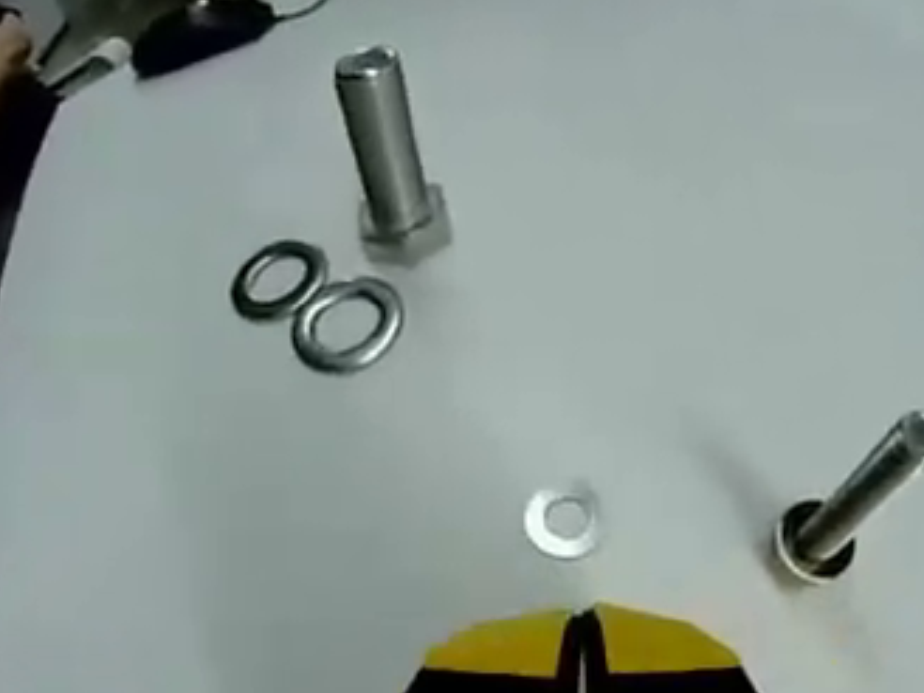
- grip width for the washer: 2cm.
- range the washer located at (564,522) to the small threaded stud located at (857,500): 7cm.
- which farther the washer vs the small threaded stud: The washer.
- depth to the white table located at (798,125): 24cm.
